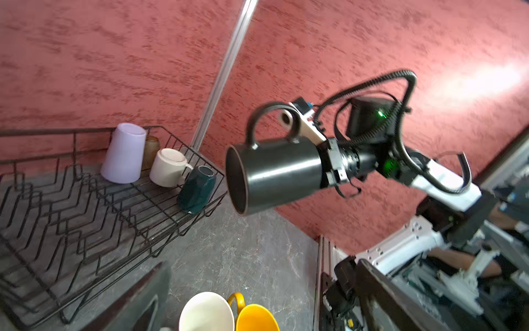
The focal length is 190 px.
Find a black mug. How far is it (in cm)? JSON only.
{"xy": [272, 168], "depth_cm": 19.8}
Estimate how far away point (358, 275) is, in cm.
9.3
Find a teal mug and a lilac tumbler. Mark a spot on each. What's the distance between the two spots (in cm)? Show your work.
Teal mug: pixel (193, 197), depth: about 50.8 cm
Lilac tumbler: pixel (122, 164), depth: about 47.2 cm
Difference across the image: about 18.8 cm
Depth difference = 50.8 - 47.2 = 3.6 cm
Distance = sqrt(difference across the image^2 + depth difference^2) = sqrt(18.8^2 + 3.6^2) = 19.1 cm
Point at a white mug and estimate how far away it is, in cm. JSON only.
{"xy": [169, 164], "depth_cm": 52.7}
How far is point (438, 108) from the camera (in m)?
0.629
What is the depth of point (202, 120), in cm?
89.8
